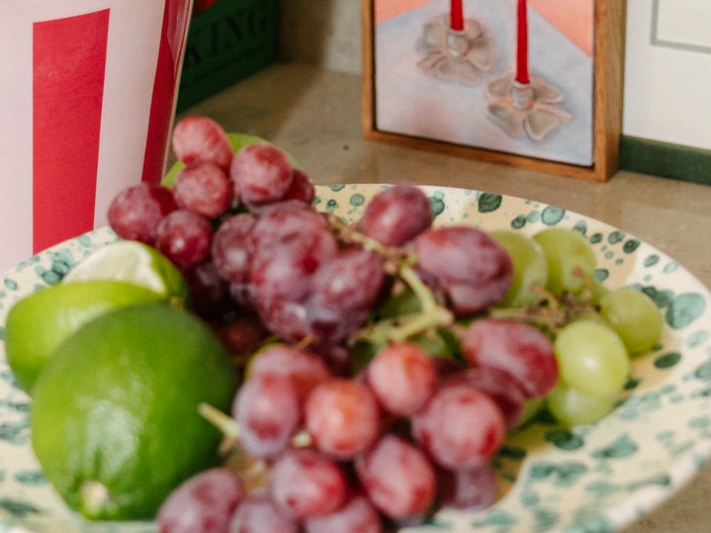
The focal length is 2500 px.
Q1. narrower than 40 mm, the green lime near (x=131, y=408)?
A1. No.

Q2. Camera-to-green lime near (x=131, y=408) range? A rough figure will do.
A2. Roughly 823 mm.

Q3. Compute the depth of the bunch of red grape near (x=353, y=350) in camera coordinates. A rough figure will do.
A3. Roughly 854 mm.

